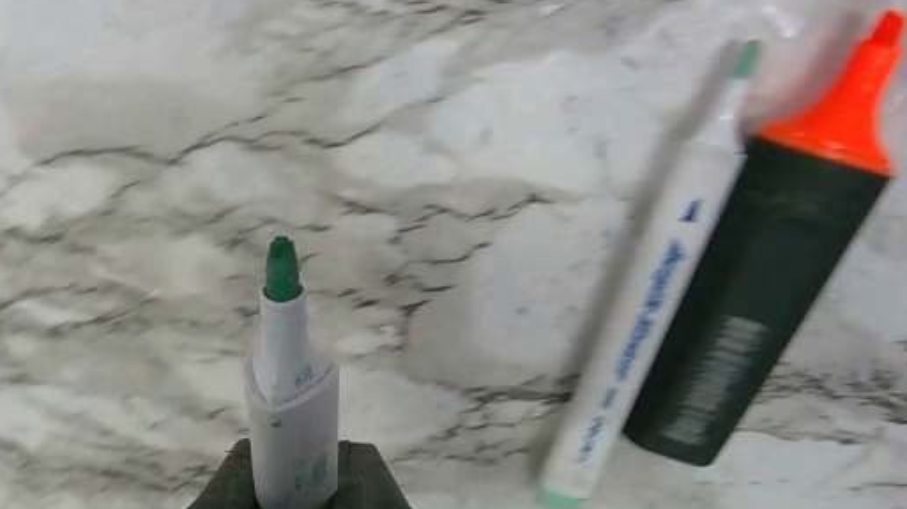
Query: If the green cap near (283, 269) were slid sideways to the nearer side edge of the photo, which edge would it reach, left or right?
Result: left
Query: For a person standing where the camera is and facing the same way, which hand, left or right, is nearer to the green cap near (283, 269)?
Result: left
